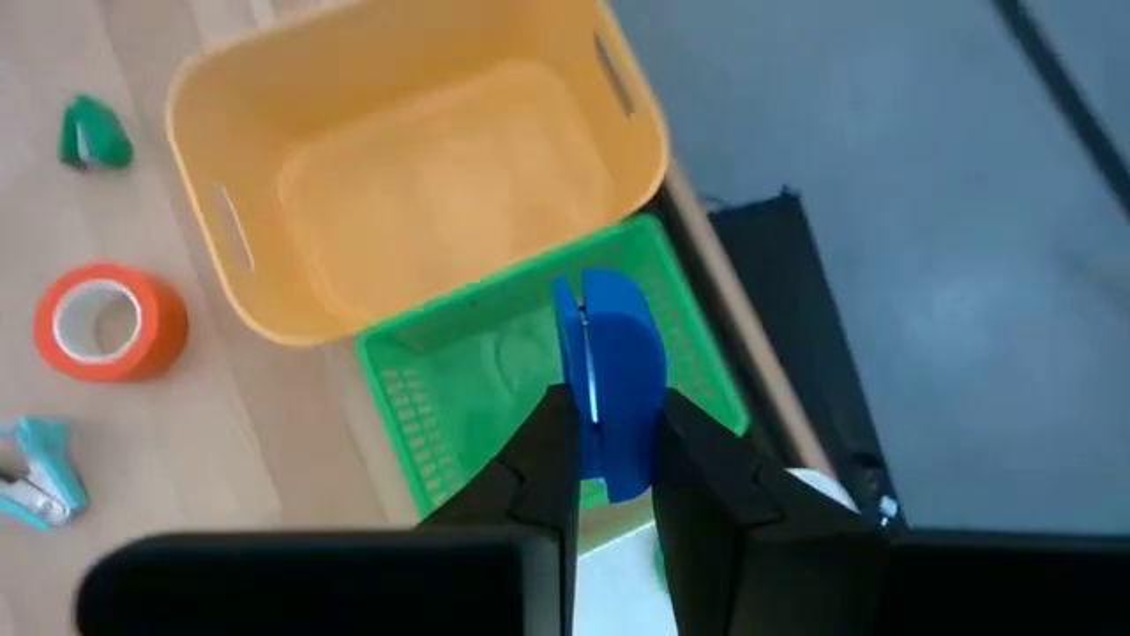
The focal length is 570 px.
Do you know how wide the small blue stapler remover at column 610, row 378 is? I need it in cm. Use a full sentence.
Side to side, the width of the small blue stapler remover at column 610, row 378 is about 1.5cm.
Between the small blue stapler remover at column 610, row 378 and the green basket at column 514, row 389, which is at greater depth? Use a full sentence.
Given the small blue stapler remover at column 610, row 378 and the green basket at column 514, row 389, the farther one from the lens is the green basket.
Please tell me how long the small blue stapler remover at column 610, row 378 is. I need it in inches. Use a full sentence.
The longest visible dimension of the small blue stapler remover at column 610, row 378 is 1.5in.
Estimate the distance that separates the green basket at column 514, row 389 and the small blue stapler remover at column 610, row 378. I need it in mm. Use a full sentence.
The real-world distance between the green basket at column 514, row 389 and the small blue stapler remover at column 610, row 378 is approximately 223mm.
